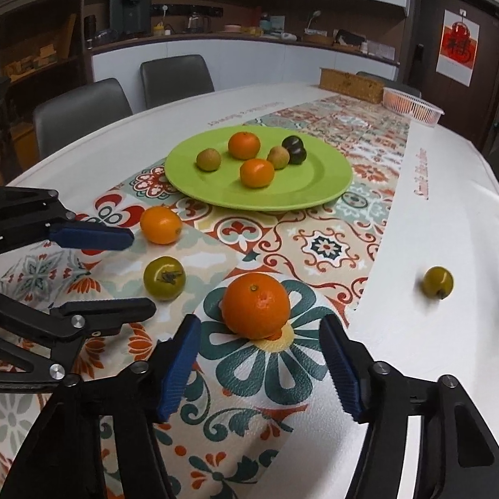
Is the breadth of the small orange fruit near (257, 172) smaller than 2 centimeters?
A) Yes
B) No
B) No
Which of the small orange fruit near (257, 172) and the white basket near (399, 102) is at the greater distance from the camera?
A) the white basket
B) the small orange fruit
A) the white basket
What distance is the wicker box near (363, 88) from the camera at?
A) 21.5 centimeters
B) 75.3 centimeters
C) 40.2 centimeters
B) 75.3 centimeters
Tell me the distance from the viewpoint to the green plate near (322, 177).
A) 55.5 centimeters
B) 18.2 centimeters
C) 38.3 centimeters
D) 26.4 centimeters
D) 26.4 centimeters
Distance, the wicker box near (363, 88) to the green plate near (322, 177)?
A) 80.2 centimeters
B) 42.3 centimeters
A) 80.2 centimeters
